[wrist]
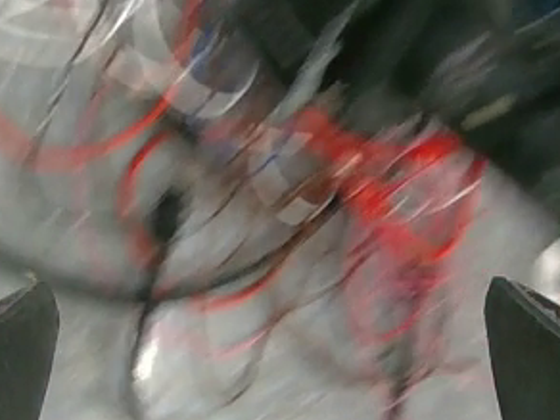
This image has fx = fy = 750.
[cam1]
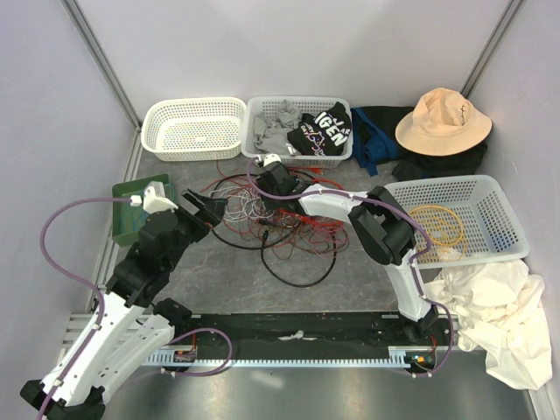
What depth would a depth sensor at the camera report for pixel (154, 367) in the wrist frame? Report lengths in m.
0.356
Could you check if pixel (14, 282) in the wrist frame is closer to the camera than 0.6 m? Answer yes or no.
Yes
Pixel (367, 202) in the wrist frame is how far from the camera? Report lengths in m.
0.469
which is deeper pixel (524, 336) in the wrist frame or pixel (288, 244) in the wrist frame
pixel (288, 244) in the wrist frame
